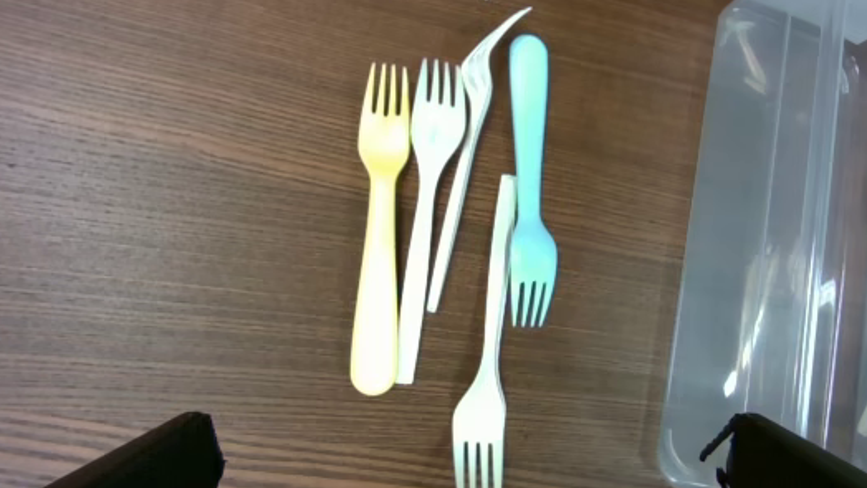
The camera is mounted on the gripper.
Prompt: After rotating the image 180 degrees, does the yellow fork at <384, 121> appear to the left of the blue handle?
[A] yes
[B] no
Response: [B] no

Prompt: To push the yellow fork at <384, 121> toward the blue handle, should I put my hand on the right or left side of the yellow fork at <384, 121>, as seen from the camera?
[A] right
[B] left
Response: [B] left

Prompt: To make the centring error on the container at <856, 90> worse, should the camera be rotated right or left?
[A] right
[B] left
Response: [B] left

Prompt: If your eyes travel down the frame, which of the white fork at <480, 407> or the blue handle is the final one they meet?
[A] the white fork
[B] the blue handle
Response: [A] the white fork

